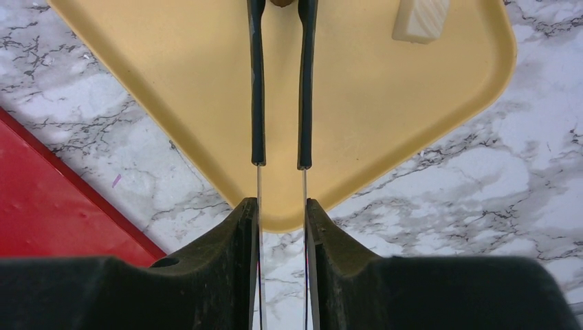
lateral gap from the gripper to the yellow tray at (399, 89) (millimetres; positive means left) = -80
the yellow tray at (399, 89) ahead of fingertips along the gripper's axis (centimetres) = 9.4
